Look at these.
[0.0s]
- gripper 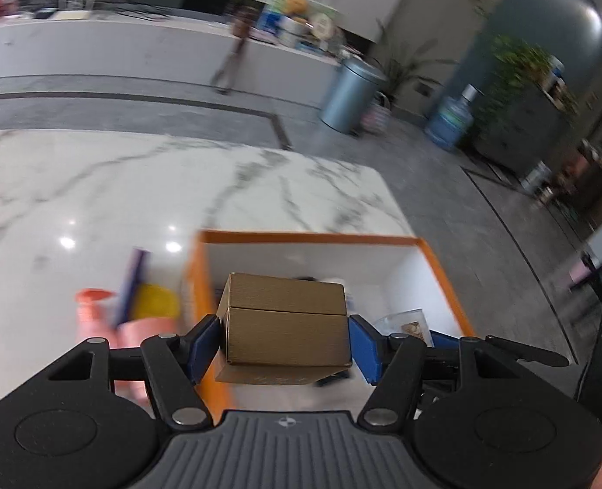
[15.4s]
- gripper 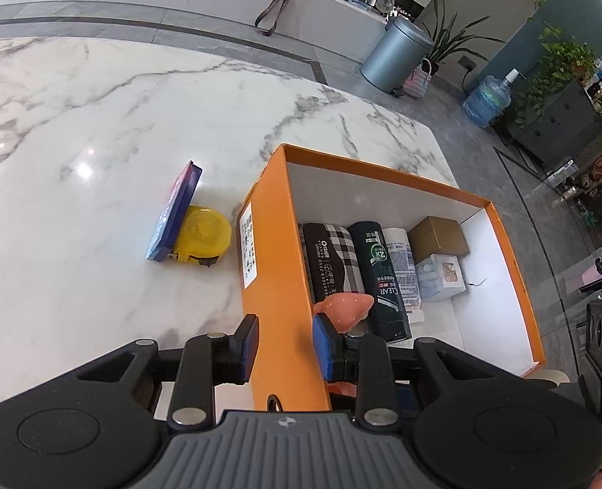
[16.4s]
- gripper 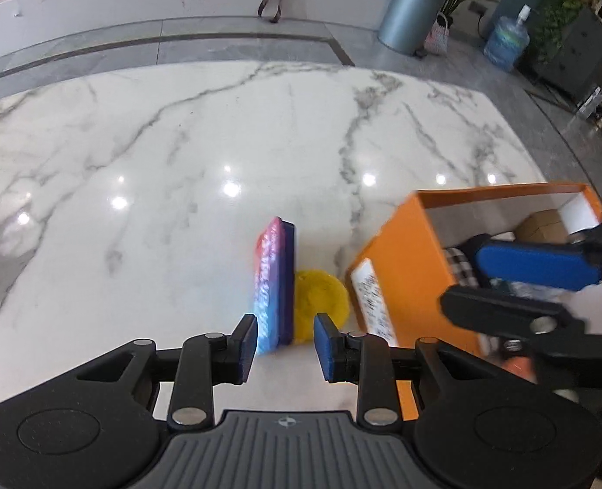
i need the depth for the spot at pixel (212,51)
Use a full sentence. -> From the lens, the spot at pixel (212,51) is about 101.9 centimetres away.
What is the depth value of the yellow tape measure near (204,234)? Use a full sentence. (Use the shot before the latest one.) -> The yellow tape measure near (204,234) appears at a camera distance of 26.4 centimetres.
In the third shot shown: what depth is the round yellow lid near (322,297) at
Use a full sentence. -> The distance between the lens and the round yellow lid near (322,297) is 22.2 centimetres.
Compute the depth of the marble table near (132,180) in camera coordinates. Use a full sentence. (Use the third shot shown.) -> Judging by eye, the marble table near (132,180) is 25.3 centimetres from the camera.
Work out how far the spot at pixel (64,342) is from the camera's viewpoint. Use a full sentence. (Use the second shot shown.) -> The distance between the lens and the spot at pixel (64,342) is 18.8 centimetres.
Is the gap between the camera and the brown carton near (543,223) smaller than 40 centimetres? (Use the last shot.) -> Yes.
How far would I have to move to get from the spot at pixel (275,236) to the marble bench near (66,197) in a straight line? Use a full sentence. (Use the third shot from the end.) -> The 3D distance between the spot at pixel (275,236) and the marble bench near (66,197) comes to 29.3 centimetres.
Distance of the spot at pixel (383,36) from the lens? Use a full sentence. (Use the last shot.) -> The estimated depth of the spot at pixel (383,36) from the camera is 133.0 centimetres.
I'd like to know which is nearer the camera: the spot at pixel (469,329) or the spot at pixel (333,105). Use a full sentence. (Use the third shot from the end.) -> Of the spot at pixel (469,329) and the spot at pixel (333,105), the lower depth value goes to the spot at pixel (469,329).
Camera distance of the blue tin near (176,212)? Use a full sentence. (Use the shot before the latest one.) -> The distance from the camera to the blue tin near (176,212) is 24.2 centimetres.
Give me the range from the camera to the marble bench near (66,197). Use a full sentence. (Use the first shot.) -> The camera sees the marble bench near (66,197) at a depth of 34.7 centimetres.
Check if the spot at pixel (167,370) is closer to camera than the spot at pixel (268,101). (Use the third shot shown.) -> Yes.
